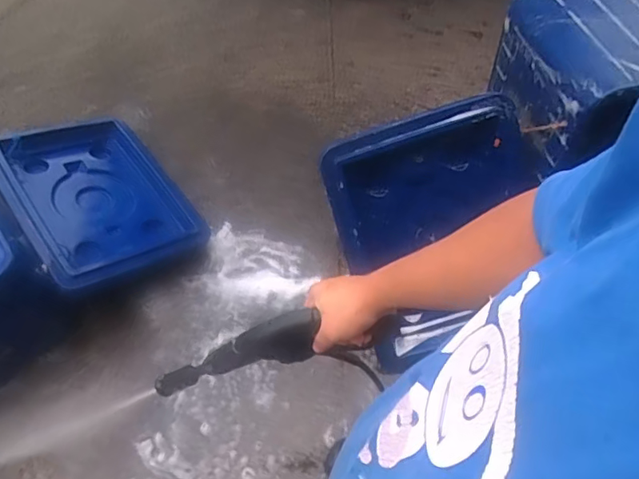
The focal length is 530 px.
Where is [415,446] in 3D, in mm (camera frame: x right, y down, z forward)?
(54, 117, 304)

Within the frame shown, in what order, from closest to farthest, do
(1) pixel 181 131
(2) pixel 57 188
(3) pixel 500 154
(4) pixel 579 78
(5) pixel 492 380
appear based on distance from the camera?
(5) pixel 492 380 < (4) pixel 579 78 < (3) pixel 500 154 < (2) pixel 57 188 < (1) pixel 181 131

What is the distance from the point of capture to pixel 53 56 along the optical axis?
2207 millimetres

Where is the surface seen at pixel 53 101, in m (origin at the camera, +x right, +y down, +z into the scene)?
(-1.074, -0.555, 2.063)

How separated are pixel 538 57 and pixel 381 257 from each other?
1.965 ft

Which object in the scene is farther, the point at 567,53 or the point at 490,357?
the point at 567,53

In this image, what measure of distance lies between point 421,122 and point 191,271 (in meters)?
0.88

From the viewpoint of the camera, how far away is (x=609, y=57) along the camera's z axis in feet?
3.57

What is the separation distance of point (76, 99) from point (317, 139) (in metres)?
0.99

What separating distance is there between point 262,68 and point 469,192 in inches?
43.76

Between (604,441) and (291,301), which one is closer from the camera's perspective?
(604,441)

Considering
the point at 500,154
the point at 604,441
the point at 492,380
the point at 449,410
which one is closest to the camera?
the point at 604,441

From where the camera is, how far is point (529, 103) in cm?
126.7

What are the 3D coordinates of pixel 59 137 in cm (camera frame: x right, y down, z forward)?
(-85.5, -33.7, 168.6)

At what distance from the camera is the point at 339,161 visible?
4.014ft

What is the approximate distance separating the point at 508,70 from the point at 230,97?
3.535 feet

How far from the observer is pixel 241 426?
1.41 metres

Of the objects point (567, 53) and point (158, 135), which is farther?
point (158, 135)

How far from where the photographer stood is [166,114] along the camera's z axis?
200.3cm

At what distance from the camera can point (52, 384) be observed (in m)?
1.43

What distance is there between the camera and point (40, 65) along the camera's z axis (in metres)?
2.18

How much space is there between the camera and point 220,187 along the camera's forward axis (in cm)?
181.6

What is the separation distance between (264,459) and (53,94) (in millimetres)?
1646
